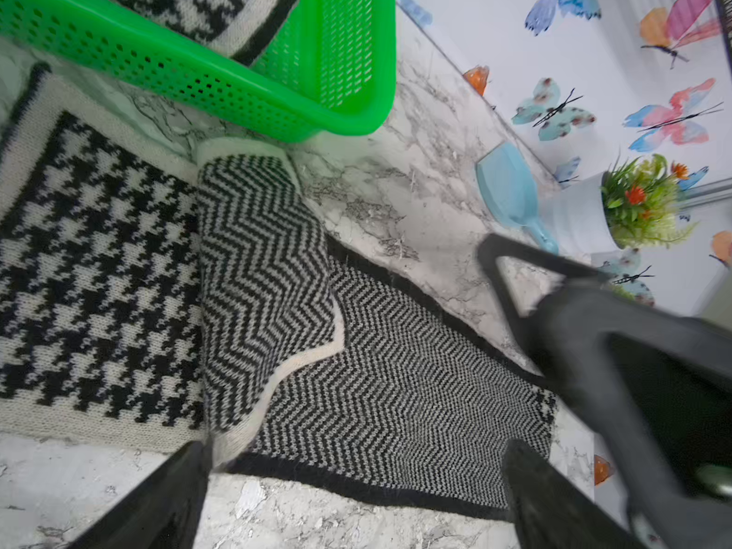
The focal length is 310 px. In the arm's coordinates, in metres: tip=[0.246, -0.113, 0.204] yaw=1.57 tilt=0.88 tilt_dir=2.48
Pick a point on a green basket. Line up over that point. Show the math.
Green basket: pixel (318, 83)
Going straight down, the gripper lands at: (221, 391)
Error right in the image ~ 0.084 m
Error up in the image ~ 0.280 m
Image right, in the arm's axes = (cos(yaw), sin(yaw)) = (cos(1.57), sin(1.57)) = (0.001, 1.000)
Image up, in the arm's axes = (-sin(yaw), cos(yaw)) = (-1.000, 0.001)
Move = error right * image right + error up * image up = 0.084 * (0.001, 1.000) + 0.280 * (-1.000, 0.001) = (-0.280, 0.084) m
Goal = tip + move = (0.246, -0.113) + (-0.280, 0.084) = (-0.034, -0.029) m
Length of the move = sqrt((-0.280)**2 + 0.084**2) = 0.292 m
Lined up before the move (within 0.02 m)? 0.292 >= 0.02, so no
